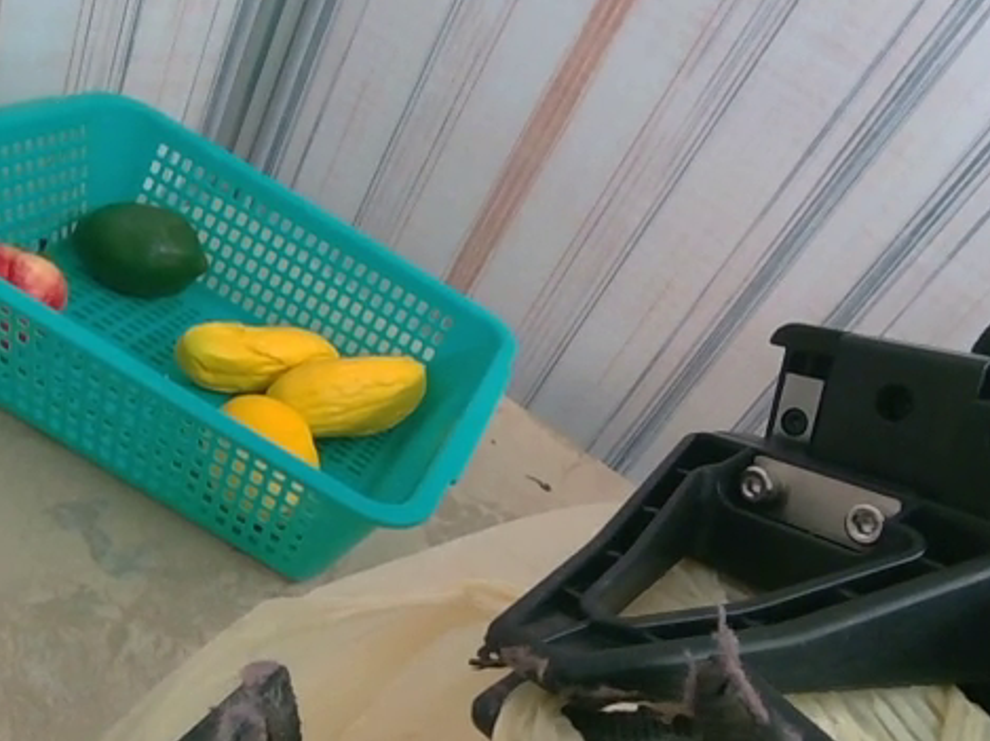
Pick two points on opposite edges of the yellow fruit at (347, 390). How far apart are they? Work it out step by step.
Real size ~ 5.1 cm
Edges: (347, 359), (347, 435)
Size in pixels = 435 - 359 = 76 px
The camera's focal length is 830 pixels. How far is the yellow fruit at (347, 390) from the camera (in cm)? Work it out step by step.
Depth = focal length * real size / size in pixels = 830 * 5.1 / 76 = 55.7 cm
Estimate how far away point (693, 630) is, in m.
0.109
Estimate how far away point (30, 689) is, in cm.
36.0
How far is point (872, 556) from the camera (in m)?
0.135
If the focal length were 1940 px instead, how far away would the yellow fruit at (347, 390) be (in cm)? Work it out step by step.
Depth = focal length * real size / size in pixels = 1940 * 5.1 / 76 = 130.2 cm
